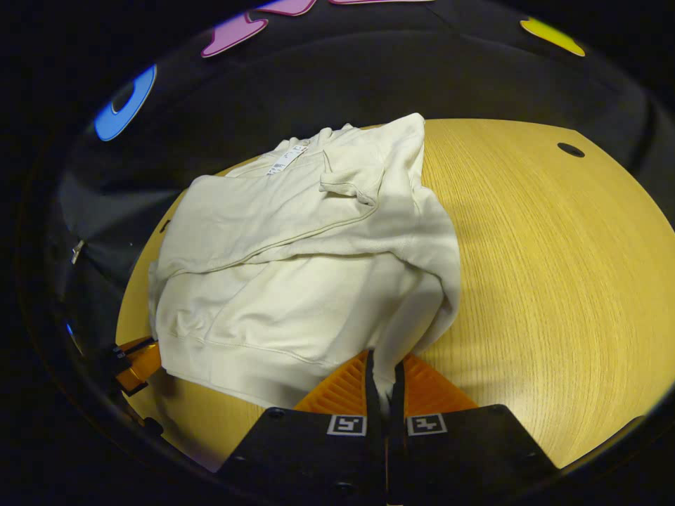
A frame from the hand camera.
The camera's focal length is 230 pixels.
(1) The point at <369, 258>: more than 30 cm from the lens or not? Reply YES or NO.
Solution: NO.
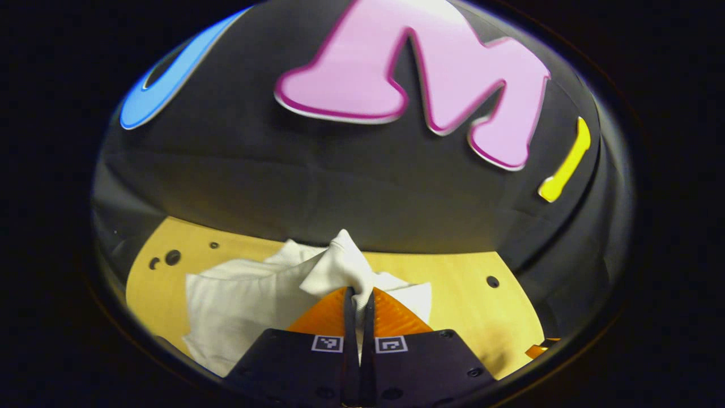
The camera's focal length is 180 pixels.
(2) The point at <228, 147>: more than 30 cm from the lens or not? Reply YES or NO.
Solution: NO.
